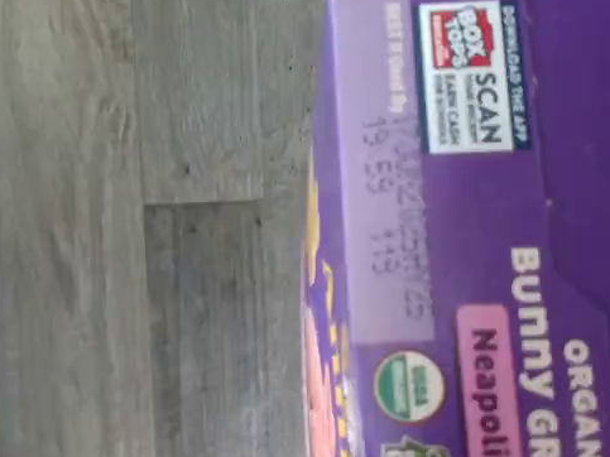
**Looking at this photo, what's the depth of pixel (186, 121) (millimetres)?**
534 mm, roughly.

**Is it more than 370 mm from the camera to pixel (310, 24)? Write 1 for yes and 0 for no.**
1

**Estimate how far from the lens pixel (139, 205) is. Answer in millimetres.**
530 mm or so.

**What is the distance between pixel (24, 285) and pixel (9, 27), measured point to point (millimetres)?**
The distance is about 178 mm.

